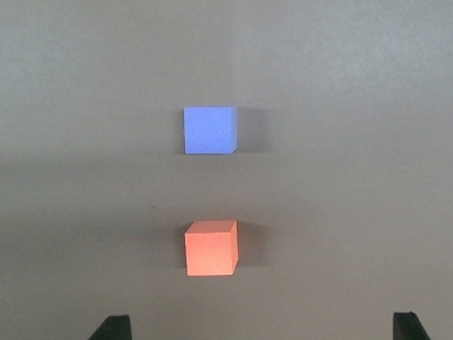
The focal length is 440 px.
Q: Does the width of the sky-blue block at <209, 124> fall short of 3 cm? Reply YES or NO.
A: NO
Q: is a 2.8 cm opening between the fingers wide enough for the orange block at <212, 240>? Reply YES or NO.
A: NO
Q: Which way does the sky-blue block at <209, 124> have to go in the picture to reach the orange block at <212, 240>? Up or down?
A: down
